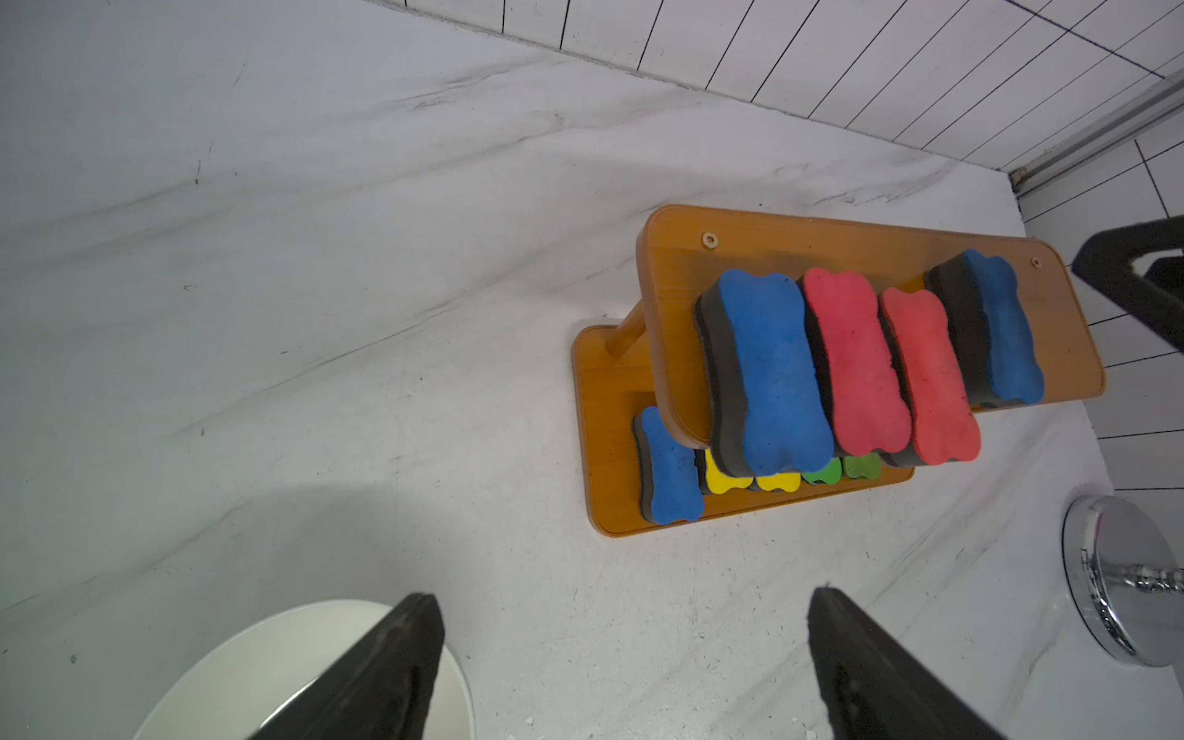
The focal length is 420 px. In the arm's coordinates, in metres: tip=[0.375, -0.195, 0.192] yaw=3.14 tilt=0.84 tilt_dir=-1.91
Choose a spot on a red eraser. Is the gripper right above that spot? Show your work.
Red eraser: at (947, 438)
Going straight down, the gripper lands at: (512, 547)
Error right in the picture ≈ 0.145 m
Error up in the picture ≈ 0.045 m
Picture right, in the arm's axes = (cos(yaw), sin(yaw)) = (cos(3.14), sin(3.14)) = (-1.000, 0.002)
Picture up, in the arm's axes = (-sin(yaw), cos(yaw)) = (-0.002, -1.000)
Move = error right × picture right + error up × picture up = 0.145 × (-1.000, 0.002) + 0.045 × (-0.002, -1.000) = (-0.145, -0.045) m
Goal = tip + move = (0.375, -0.195) + (-0.145, -0.045) = (0.230, -0.240) m
Length of the move = √((-0.145)² + (-0.045)²) = 0.152 m
Lined up (within 0.02 m)? 0.152 ≥ 0.02, so no
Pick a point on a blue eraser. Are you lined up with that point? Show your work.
Blue eraser: at (672, 497)
Going straight down, the gripper lands at: (512, 547)
Error right in the picture ≈ 0.092 m
Error up in the picture ≈ 0.027 m
Picture right, in the arm's axes = (cos(yaw), sin(yaw)) = (cos(3.14), sin(3.14)) = (-1.000, 0.002)
Picture up, in the arm's axes = (-sin(yaw), cos(yaw)) = (-0.002, -1.000)
Move = error right × picture right + error up × picture up = 0.092 × (-1.000, 0.002) + 0.027 × (-0.002, -1.000) = (-0.092, -0.027) m
Goal = tip + move = (0.375, -0.195) + (-0.092, -0.027) = (0.283, -0.222) m
Length of the move = √((-0.092)² + (-0.027)²) = 0.096 m
Lined up (within 0.02 m)? 0.096 ≥ 0.02, so no
